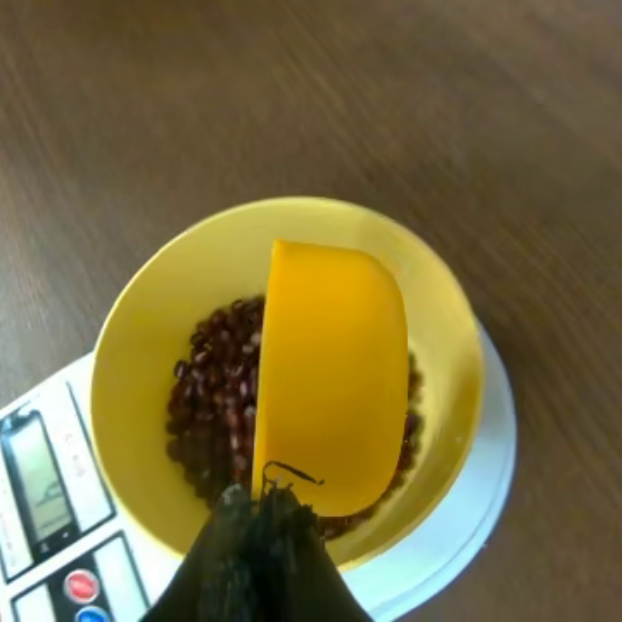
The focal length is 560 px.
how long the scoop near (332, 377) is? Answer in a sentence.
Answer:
I make the scoop near (332, 377) about 6.1cm.
